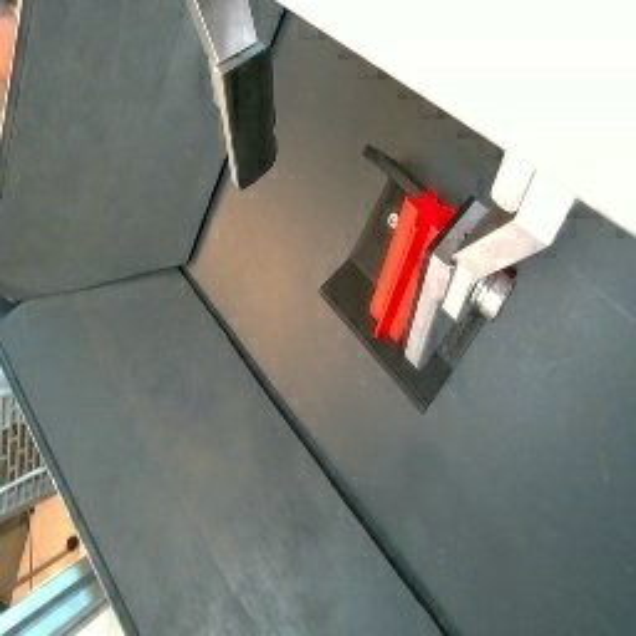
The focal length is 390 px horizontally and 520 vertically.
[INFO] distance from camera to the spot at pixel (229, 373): 17in.
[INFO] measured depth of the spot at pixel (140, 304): 18in.
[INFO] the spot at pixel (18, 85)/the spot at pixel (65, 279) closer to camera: The spot at pixel (18, 85).
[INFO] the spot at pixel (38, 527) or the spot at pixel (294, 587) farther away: The spot at pixel (38, 527).
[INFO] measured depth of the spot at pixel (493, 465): 13in.
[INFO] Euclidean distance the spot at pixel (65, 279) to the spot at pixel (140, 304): 4in.
